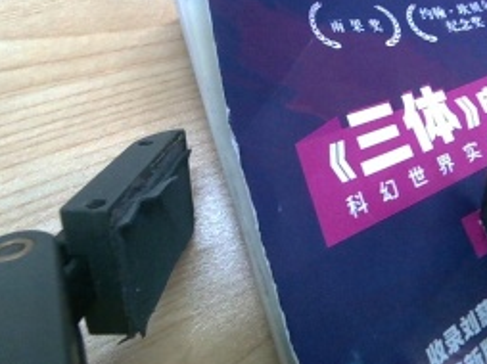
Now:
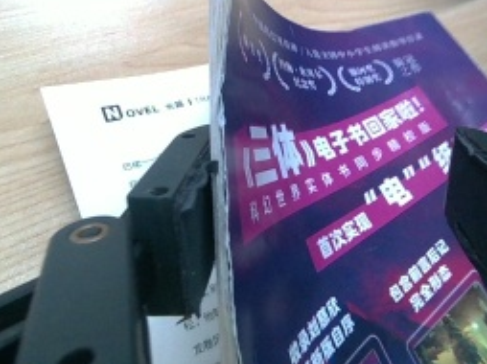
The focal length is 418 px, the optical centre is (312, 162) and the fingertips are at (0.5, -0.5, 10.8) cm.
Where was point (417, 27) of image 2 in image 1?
out of view
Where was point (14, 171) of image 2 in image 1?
[136, 78]
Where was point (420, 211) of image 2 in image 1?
out of view
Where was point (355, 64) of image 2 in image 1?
out of view
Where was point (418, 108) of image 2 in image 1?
out of view
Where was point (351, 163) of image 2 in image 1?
out of view
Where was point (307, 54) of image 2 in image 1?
out of view
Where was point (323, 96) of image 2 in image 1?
out of view
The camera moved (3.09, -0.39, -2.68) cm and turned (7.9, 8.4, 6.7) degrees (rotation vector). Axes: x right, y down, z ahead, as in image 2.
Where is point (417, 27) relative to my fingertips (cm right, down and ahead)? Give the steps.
Same point in image 1: out of view, so can't triangulate
Depth by eye ≈ 20.9 cm
Right of the camera = (x - centre x) * depth / focal length = (417 - 312) * 20.9 / 418 = 5.2 cm
Down from the camera = (y - centre y) * depth / focal length = (27 - 162) * 20.9 / 418 = -6.8 cm
Offset = (right, down, depth) - fingertips = (5.2, -6.8, 20.9) - (0.5, -0.5, 10.8) = (4.7, -6.3, 10.1) cm
Between the fingers? no
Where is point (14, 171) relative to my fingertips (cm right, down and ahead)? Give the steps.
Same point in image 1: (136, 78)
Lens distortion: small
Without the rotation = (136, 78) rotated by (-7.9, -8.4, -6.7) degrees = (56, 158)
Disparity in x = 56 - 14 = 42 px
Pixels from centre = 56 - 312 = -256 px
Depth = (focal length * move right - pixels from centre * move ahead) / disparity = (418 * 3.09 - (-256) * (-2.68)) / 42 = (1291.62 - 686.08) / 42 = 605.54 / 42 = 14.4 cm
Right of the camera = (x - centre x) * depth / focal length = (14 - 312) * 14.4 / 418 = -10.3 cm
Down from the camera = (y - centre y) * depth / focal length = (171 - 162) * 14.4 / 418 = 0.3 cm
Offset = (right, down, depth) - fingertips = (-10.3, 0.3, 14.4) - (0.5, -0.5, 10.8) = (-10.8, 0.8, 3.6) cm
Between the fingers? no
